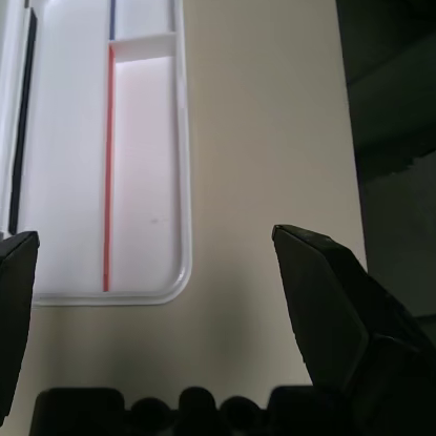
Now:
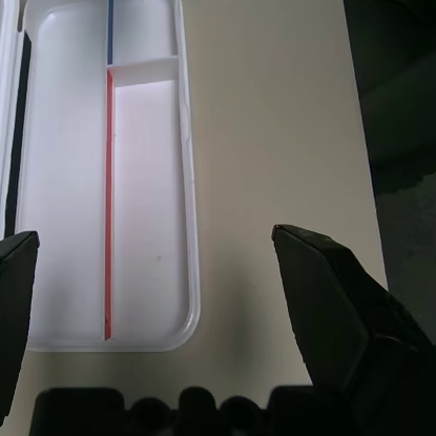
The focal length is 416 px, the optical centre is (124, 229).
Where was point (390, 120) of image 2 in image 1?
[382, 102]
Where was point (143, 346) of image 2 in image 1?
[139, 298]
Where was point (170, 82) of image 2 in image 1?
[168, 58]
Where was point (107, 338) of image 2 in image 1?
[105, 291]
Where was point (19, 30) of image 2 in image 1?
[26, 7]
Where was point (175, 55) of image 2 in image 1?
[173, 31]
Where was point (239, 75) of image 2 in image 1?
[233, 51]
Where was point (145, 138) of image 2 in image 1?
[144, 109]
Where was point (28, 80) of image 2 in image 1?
[34, 54]
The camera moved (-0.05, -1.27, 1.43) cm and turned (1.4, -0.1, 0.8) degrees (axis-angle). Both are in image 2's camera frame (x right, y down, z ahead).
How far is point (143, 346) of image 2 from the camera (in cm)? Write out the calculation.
Match in image 1: (139, 298)
Lens distortion: small
Corrected for the turn = (139, 298) rotated by (-1.4, 0.1, -0.8) degrees = (141, 308)
Shift in y = 308 - 346 = -38 px
Pixels from centre = 308 - 229 = 79 px
Depth = (focal length * move down - pixels from centre * move ahead) / shift = (416 * (-1.27) - 79 * 1.43) / (-38) = (-528.32 - 112.97) / (-38) = -641.29 / (-38) = 16.9 cm
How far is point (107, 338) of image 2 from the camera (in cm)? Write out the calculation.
Match in image 1: (105, 291)
Lens distortion: small
Corrected for the turn = (105, 291) rotated by (-1.4, 0.1, -0.8) degrees = (107, 302)
Shift in y = 302 - 338 = -36 px
Pixels from centre = 302 - 229 = 73 px
Depth = (focal length * move down - pixels from centre * move ahead) / shift = (416 * (-1.27) - 73 * 1.43) / (-36) = (-528.32 - 104.39) / (-36) = -632.71 / (-36) = 17.6 cm
